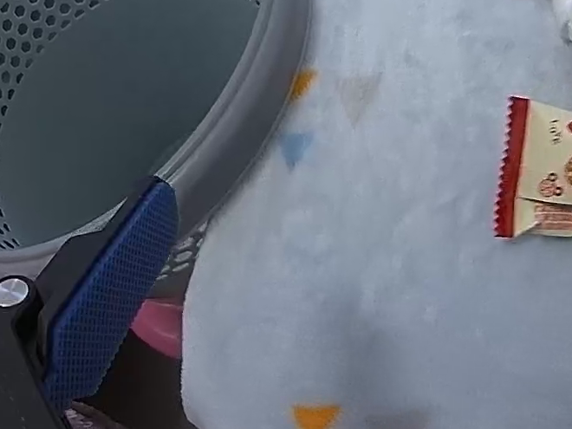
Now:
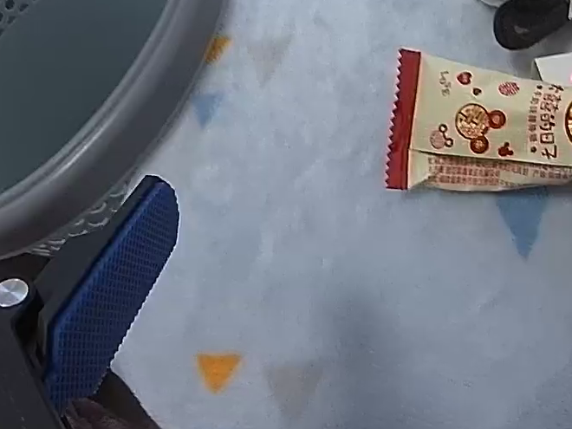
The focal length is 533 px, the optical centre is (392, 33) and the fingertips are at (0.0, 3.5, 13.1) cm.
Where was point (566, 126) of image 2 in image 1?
out of view
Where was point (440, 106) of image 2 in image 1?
[550, 155]
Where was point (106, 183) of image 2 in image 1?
[186, 226]
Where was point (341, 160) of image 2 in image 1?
[442, 206]
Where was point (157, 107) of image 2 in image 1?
[242, 145]
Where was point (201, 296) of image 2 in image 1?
[296, 347]
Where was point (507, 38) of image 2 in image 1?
out of view
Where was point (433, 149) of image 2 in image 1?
[542, 197]
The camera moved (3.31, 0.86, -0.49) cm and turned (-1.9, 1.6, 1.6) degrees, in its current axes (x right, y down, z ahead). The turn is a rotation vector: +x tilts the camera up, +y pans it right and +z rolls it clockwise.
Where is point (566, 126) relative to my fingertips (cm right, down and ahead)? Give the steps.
Same point in image 1: out of view, so can't triangulate
Depth by eye: about 16.0 cm
Right of the camera: about 5.5 cm
Down from the camera: about 2.9 cm
Offset = (right, down, depth) - fingertips = (5.5, 2.9, 16.0) - (0.0, 3.5, 13.1) = (5.5, -0.6, 2.9) cm
Is that point where the fingertips would close? no
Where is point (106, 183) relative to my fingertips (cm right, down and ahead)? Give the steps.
Same point in image 1: (186, 226)
Lens distortion: too large to triangulate
Depth by eye: about 18.2 cm
Right of the camera: about -11.3 cm
Down from the camera: about 5.9 cm
Offset = (right, down, depth) - fingertips = (-11.3, 5.9, 18.2) - (0.0, 3.5, 13.1) = (-11.3, 2.4, 5.1) cm
Is that point where the fingertips would close? no
